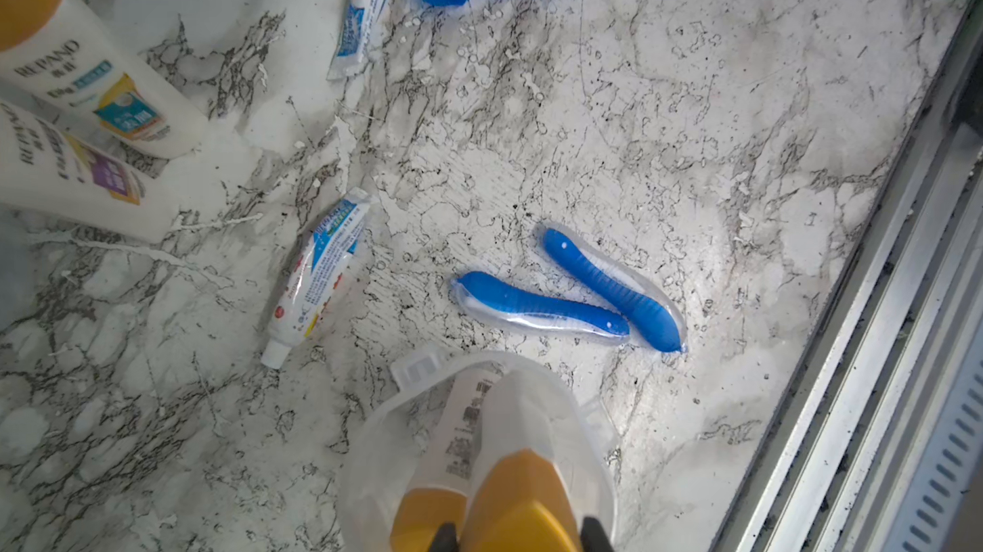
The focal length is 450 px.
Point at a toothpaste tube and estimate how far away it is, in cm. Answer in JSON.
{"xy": [332, 241], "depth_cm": 24.6}
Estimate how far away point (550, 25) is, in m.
0.289
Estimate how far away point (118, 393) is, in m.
0.237
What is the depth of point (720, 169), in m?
0.298
